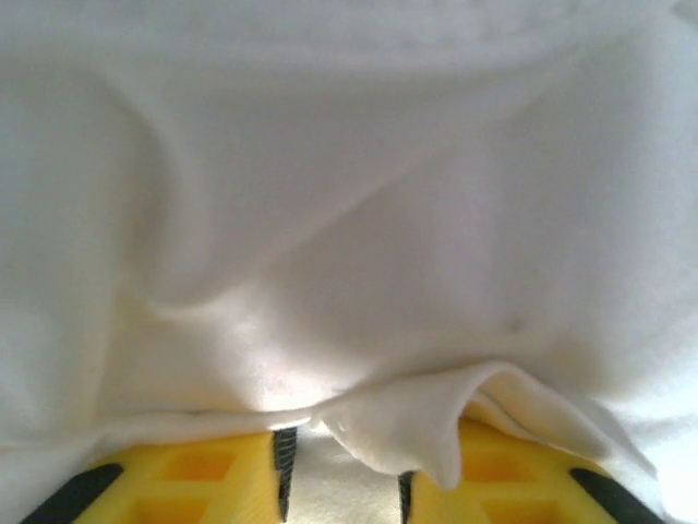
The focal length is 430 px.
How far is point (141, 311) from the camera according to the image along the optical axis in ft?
0.227

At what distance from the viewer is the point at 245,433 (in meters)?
0.074

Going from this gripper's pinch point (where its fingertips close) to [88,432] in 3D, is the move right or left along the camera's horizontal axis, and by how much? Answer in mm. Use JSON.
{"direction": "left", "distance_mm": 45}

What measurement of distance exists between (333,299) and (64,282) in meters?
0.042

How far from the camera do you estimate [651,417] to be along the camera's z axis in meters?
0.083

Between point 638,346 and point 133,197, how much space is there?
90mm

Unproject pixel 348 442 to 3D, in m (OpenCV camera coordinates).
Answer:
(0.001, 0.032, 0.077)

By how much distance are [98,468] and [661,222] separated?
0.100m

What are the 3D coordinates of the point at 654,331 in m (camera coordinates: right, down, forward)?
(0.057, 0.012, 0.077)

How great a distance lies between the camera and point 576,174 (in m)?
0.068

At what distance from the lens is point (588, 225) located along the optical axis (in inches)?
2.92

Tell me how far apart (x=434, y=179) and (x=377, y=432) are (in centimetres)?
4.2

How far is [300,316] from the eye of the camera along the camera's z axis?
0.074 metres

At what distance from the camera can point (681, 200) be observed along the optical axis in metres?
0.072

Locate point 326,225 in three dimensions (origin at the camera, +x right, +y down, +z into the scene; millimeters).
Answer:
(-2, -6, 65)

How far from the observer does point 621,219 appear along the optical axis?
0.243ft

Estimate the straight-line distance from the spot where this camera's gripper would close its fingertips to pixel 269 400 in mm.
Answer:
23

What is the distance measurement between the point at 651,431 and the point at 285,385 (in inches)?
2.87

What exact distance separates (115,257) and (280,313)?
0.089 ft

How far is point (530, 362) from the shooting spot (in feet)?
0.262

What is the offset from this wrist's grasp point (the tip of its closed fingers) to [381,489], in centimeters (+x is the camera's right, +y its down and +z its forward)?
(0.8, 1.6, 0.1)
